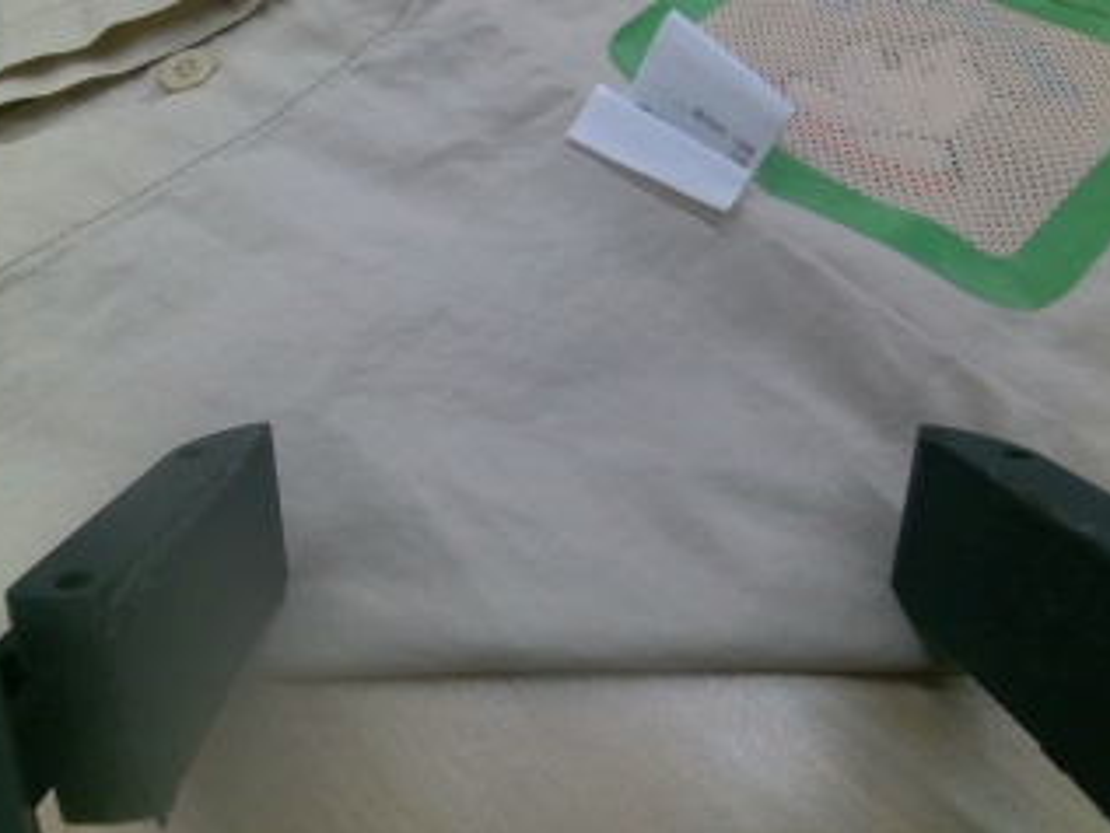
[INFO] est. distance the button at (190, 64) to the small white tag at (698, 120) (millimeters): 97
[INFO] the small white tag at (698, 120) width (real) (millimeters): 24
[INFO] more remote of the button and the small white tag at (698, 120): button
